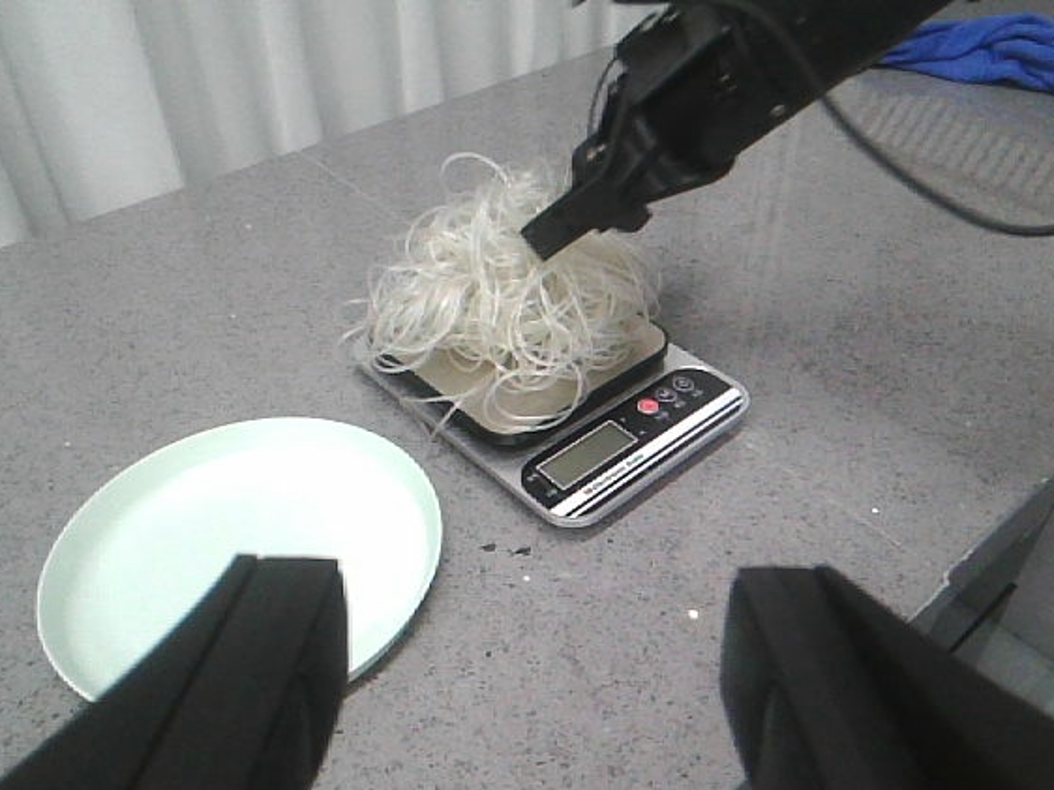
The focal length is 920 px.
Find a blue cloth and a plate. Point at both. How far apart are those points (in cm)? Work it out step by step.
Blue cloth: at (1026, 51), depth ≈ 88.8 cm
Plate: at (265, 486), depth ≈ 48.5 cm
Offset across the image ≈ 71.9 cm
Depth offset = 88.8 − 48.5 = 40.3 cm
Total distance = √(offset across the image² + depth offset²) = √(71.9² + 40.3²) = 82.4 cm
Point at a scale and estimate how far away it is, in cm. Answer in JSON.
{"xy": [651, 411], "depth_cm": 50.1}
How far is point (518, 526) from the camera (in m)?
0.468
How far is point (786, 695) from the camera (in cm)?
9.1
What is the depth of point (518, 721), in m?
0.386
